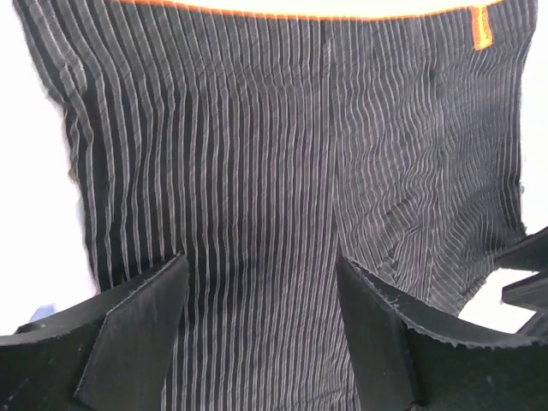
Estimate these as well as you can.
Q: Which way should I jog the tool to line it up with the small orange tag @ (482,30), left or right?
A: Right.
Q: How far away along the pointing direction is the small orange tag @ (482,30) from the gripper fingertips?
A: Roughly 17.9 centimetres.
